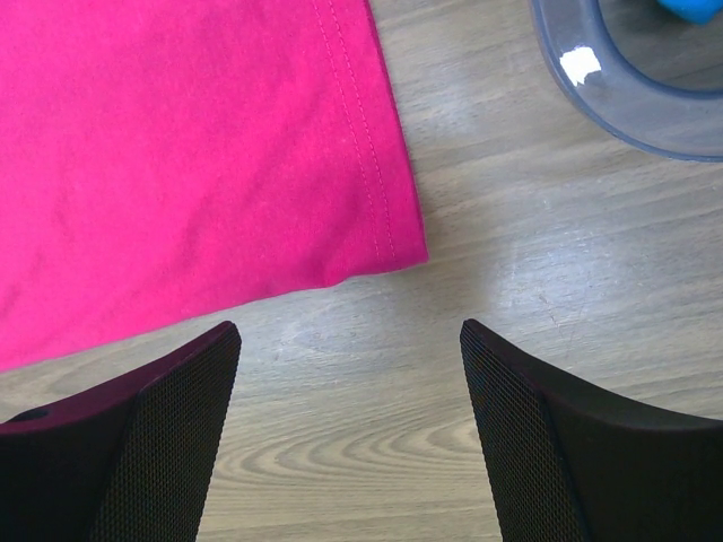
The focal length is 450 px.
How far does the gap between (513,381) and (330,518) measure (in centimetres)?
19.6

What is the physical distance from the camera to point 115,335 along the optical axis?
235mm

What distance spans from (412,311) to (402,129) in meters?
0.082

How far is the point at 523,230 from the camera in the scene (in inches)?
7.66

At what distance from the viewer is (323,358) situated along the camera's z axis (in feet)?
0.734

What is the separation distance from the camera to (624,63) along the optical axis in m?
0.099

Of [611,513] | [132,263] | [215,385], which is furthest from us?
[132,263]

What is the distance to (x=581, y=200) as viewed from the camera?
18.8 cm

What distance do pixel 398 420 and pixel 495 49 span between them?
17.6 centimetres

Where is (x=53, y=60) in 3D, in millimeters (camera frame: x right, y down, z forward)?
(-142, -98, 202)

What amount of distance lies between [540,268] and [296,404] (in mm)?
138

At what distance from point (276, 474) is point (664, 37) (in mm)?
271

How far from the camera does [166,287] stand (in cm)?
22.3

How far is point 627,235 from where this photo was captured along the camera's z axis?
18.9 centimetres

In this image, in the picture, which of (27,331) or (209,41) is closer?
(209,41)

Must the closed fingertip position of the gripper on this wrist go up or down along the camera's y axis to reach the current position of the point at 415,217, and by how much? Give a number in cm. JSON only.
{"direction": "up", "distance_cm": 4.4}

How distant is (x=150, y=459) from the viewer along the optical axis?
0.297ft

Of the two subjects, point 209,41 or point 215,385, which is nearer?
point 215,385

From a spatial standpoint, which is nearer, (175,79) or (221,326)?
(221,326)

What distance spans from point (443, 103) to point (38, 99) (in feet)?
0.615

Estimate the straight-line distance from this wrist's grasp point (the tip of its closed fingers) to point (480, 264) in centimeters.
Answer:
8.1

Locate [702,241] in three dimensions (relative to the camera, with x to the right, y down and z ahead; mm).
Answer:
(142, -14, 185)

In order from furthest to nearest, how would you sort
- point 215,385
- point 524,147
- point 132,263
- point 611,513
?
point 132,263
point 524,147
point 215,385
point 611,513

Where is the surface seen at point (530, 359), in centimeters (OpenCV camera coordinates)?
(4.0, 2.0, 10.6)

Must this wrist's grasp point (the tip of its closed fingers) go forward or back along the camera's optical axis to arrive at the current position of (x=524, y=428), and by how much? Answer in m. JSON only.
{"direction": "back", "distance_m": 0.057}

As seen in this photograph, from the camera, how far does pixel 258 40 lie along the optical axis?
187 mm

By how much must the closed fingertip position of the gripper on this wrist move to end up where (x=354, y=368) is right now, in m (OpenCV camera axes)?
(0.000, 0.028, 0.074)
